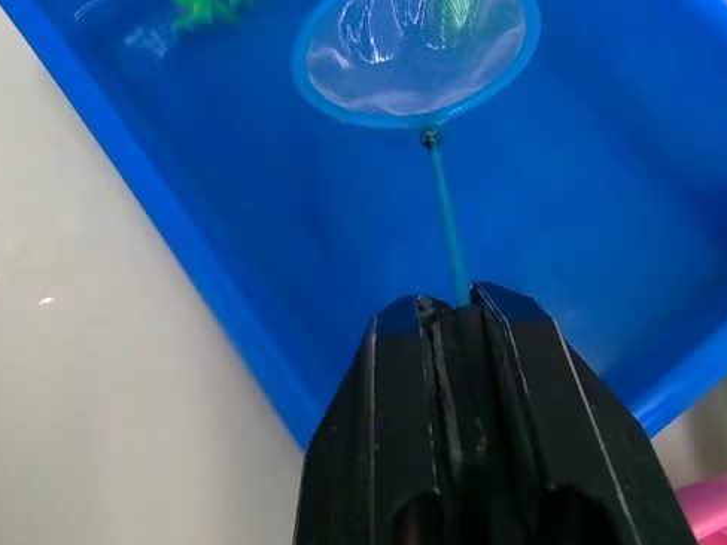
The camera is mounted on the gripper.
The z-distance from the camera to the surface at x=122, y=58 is 28 cm.
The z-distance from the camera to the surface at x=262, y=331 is 16 cm.
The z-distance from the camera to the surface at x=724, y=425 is 19 cm.
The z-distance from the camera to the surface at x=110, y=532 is 21 cm.
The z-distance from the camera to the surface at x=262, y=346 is 16 cm.
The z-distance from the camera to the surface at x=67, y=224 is 26 cm.
